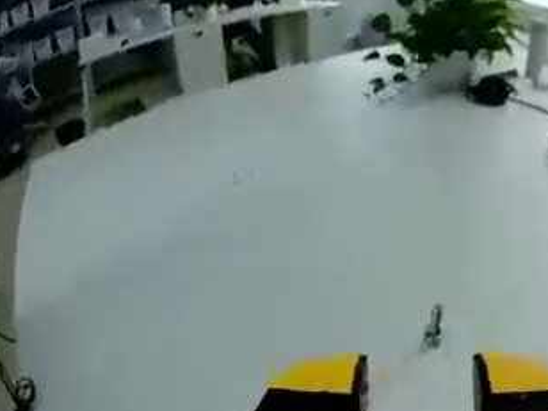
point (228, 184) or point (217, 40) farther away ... point (217, 40)
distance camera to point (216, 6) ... 2.99 metres
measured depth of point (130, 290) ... 0.52 metres
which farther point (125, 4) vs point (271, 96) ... point (125, 4)
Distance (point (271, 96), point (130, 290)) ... 0.72 metres
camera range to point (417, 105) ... 0.89 metres
